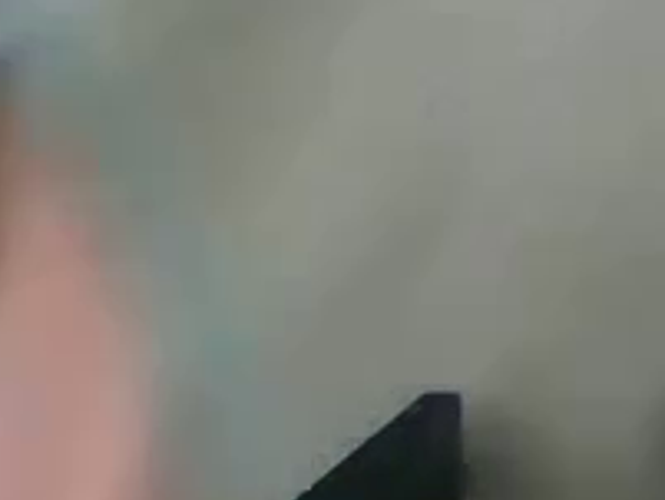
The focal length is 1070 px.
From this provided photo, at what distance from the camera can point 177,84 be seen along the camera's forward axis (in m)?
0.15

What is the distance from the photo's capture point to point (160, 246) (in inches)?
5.77

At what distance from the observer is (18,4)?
166mm

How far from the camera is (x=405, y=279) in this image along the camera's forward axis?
12.9 centimetres

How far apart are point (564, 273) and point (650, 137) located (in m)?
0.02

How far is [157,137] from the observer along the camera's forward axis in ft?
0.49

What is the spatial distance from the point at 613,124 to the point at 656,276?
0.02 m

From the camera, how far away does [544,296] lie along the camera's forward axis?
121 millimetres

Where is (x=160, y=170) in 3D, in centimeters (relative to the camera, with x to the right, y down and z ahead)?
(-2.2, -1.1, 14.8)

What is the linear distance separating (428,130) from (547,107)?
1.5 centimetres

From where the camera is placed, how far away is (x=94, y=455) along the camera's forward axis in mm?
150

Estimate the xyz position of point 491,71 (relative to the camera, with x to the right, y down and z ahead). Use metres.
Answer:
(0.019, -0.021, 0.127)

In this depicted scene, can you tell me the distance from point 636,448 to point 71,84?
0.10 m

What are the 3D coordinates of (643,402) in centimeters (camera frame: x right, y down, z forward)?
(3.4, 1.7, 11.5)

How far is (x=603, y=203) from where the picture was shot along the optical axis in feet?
0.39

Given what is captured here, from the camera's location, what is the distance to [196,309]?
14.3cm

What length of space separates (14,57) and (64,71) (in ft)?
0.03

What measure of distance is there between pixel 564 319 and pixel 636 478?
19mm

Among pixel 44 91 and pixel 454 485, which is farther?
pixel 44 91
